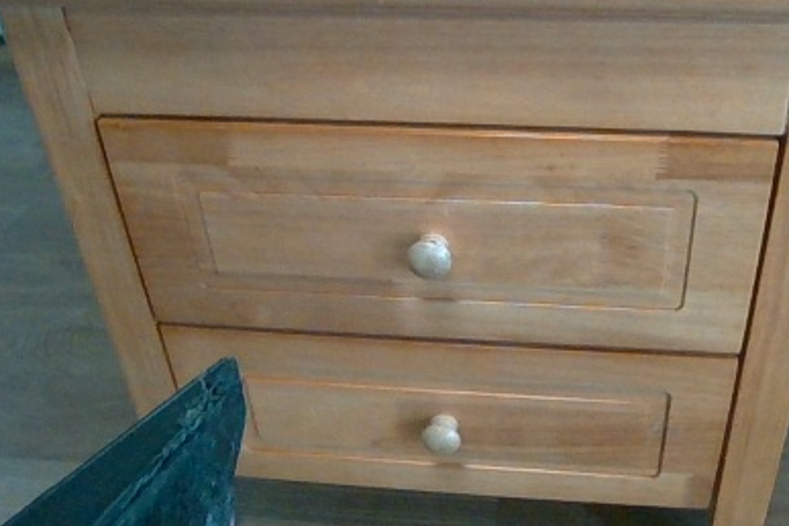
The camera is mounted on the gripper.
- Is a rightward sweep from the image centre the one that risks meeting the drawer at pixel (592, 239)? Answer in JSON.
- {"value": "yes"}
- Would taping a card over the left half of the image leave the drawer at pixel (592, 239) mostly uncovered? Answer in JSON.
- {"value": "yes"}
